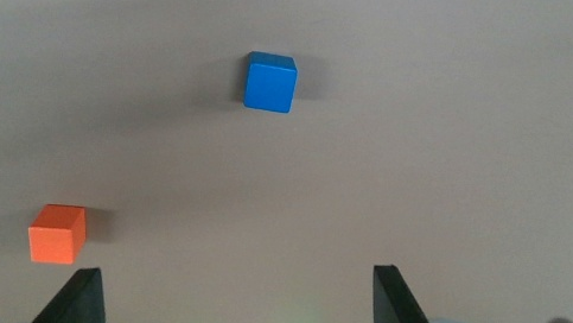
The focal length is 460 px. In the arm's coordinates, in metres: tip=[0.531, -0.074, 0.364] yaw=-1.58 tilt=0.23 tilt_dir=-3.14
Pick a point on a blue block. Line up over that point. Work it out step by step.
Blue block: at (272, 74)
Going straight down, the gripper lands at: (253, 45)
Offset right in the image ~ 0.020 m
Offset up in the image ~ -0.019 m
Image right, in the arm's axes = (cos(yaw), sin(yaw)) = (cos(-1.58), sin(-1.58)) = (-0.009, -1.000)
Image up, in the arm's axes = (-sin(yaw), cos(yaw)) = (1.000, -0.009)
Move = offset right * image right + offset up * image up = 0.020 * (-0.009, -1.000) + (-0.019) * (1.000, -0.009) = (-0.019, -0.020) m
Goal = tip + move = (0.531, -0.074) + (-0.019, -0.020) = (0.512, -0.094) m
Length of the move = sqrt((-0.019)**2 + (-0.020)**2) = 0.028 m
Lined up before the move (within 0.02 m)? 0.028 >= 0.02, so no
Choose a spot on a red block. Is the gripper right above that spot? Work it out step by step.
Red block: at (58, 228)
Going straight down, the gripper lands at: (253, 45)
Offset right in the image ~ -0.231 m
Offset up in the image ~ -0.201 m
Image right, in the arm's axes = (cos(yaw), sin(yaw)) = (cos(-1.58), sin(-1.58)) = (-0.009, -1.000)
Image up, in the arm's axes = (-sin(yaw), cos(yaw)) = (1.000, -0.009)
Move = offset right * image right + offset up * image up = -0.231 * (-0.009, -1.000) + (-0.201) * (1.000, -0.009) = (-0.199, 0.233) m
Goal = tip + move = (0.531, -0.074) + (-0.199, 0.233) = (0.332, 0.159) m
Length of the move = sqrt((-0.199)**2 + 0.233**2) = 0.306 m
Lined up (within 0.02 m)? 0.306 >= 0.02, so no
